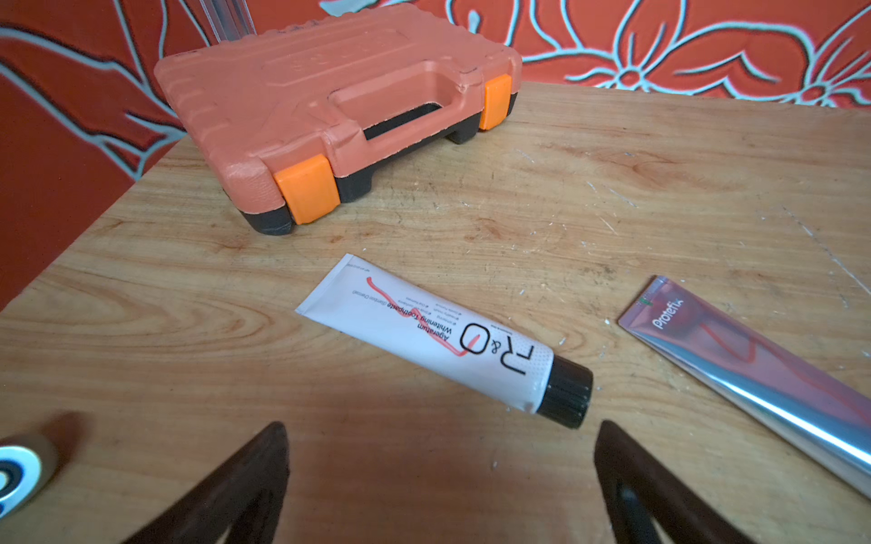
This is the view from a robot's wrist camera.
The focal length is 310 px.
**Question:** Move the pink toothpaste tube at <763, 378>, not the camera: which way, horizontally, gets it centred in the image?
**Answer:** left

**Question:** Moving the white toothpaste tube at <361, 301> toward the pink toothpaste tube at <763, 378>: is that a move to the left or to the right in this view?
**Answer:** right

